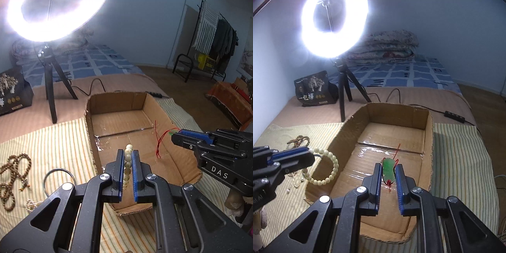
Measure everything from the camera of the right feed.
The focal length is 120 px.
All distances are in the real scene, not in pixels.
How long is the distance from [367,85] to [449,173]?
558mm

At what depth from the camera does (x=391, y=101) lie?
16.88 inches

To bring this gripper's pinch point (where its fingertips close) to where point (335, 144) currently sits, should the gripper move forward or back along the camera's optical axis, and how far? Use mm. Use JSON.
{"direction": "forward", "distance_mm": 98}

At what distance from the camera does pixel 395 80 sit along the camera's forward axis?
614 millimetres

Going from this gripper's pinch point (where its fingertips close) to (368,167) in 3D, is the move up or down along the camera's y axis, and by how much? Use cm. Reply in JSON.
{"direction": "down", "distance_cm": 3.8}

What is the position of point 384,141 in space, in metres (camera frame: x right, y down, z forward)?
(0.012, 0.036, 0.276)

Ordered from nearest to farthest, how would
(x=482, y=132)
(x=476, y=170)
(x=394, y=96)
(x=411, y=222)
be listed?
(x=411, y=222), (x=476, y=170), (x=394, y=96), (x=482, y=132)

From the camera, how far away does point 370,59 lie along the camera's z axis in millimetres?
996

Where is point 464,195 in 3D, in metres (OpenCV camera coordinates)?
(0.159, 0.127, 0.154)

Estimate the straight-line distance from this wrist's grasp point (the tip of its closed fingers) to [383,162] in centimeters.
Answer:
0.8

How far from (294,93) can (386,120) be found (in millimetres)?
747

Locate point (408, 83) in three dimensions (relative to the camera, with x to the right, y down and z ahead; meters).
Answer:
(0.141, -0.217, 0.563)

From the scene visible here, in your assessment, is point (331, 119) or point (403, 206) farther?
point (331, 119)

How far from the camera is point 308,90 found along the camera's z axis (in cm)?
46.7

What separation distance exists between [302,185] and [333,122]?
0.229m

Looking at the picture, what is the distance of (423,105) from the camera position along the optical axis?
38.6 centimetres

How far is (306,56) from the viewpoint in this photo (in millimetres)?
688

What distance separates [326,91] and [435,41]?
142.2cm

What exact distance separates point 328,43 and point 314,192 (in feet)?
1.188

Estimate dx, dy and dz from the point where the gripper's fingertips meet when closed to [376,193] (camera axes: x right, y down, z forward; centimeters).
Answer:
(-1.2, 0.1, -5.2)

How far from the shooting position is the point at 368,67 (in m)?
0.927

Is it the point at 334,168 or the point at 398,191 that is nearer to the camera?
the point at 398,191

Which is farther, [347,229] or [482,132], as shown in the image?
[482,132]

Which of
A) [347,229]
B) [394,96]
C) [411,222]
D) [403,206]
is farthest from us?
[394,96]

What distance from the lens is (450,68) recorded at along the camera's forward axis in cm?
125.1

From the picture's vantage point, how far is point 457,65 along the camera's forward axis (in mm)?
1178

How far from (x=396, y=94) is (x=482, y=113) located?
991 millimetres
